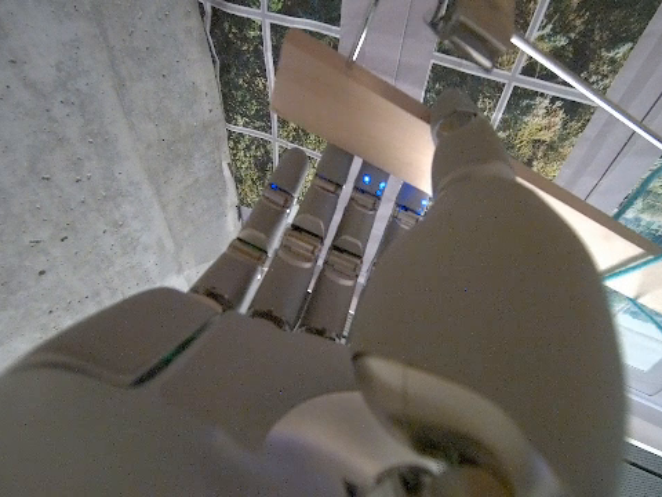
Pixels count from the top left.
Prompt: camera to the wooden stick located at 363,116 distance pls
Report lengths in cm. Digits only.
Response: 12.2

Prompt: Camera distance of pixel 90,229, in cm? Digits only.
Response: 57.1

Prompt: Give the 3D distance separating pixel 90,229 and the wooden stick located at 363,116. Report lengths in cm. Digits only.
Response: 62.1

